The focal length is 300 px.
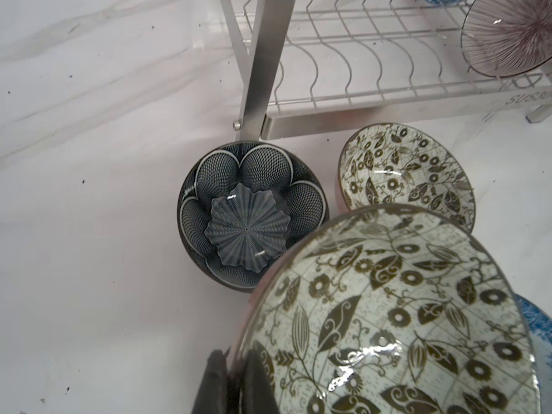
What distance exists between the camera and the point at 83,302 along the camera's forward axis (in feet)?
0.748

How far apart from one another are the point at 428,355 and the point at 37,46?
1.445ft

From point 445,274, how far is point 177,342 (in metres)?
0.191

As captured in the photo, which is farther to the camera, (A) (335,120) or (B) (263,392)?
(A) (335,120)

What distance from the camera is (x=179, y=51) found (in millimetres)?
350

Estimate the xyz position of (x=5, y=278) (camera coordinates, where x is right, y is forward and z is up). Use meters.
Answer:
(-0.217, 0.220, -0.054)

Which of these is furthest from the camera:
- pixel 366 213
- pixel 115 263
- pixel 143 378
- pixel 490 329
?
pixel 115 263

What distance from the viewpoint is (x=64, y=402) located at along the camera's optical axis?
203 millimetres

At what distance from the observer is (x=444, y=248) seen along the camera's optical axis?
13.2 centimetres

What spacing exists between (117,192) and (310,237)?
0.226 meters

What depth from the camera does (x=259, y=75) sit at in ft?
0.693

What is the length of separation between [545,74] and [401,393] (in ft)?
1.380

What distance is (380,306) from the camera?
0.149 m

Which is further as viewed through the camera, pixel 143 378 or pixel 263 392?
pixel 143 378

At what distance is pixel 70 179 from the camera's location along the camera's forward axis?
261 mm

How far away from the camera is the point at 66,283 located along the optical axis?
23.0 cm

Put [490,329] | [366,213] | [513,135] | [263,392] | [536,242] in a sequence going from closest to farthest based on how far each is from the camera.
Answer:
[263,392], [366,213], [490,329], [536,242], [513,135]

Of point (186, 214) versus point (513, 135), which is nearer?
point (186, 214)

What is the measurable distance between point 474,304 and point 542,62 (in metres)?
0.328

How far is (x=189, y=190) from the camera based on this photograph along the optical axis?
0.751 feet

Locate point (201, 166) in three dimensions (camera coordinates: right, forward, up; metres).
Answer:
(-0.060, 0.235, 0.030)

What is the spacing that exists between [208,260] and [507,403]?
170mm

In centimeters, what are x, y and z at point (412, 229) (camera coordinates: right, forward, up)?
(5.1, 12.5, -0.8)
